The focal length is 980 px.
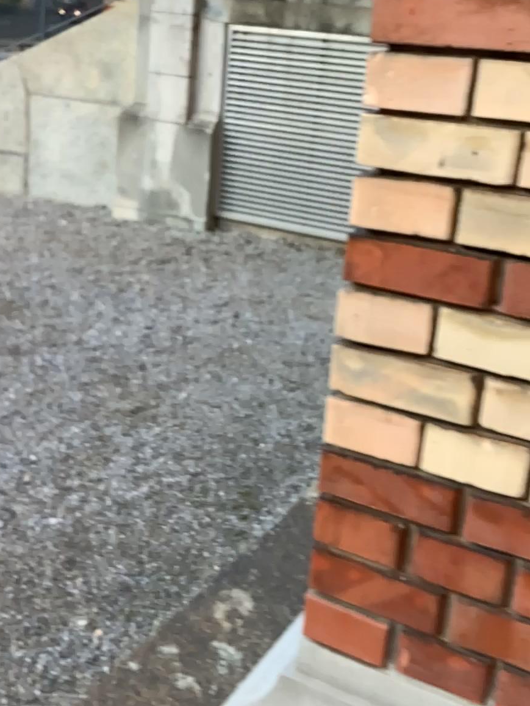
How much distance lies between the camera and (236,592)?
3008 millimetres

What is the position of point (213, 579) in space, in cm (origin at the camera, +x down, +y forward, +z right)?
(70, 309, -16)

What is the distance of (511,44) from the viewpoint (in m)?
1.02

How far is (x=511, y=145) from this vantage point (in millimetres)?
1053

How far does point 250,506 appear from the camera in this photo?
359 centimetres

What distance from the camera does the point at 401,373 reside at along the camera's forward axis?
119 cm

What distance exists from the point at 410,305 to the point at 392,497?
0.25 metres

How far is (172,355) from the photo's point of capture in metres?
4.96

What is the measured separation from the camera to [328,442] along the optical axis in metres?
1.26

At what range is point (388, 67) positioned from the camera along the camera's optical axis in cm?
109

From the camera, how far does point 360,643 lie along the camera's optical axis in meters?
1.32

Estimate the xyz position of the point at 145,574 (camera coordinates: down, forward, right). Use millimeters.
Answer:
(688, 3094, -373)

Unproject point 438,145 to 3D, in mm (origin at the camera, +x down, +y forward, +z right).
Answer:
(-232, 1089, 194)
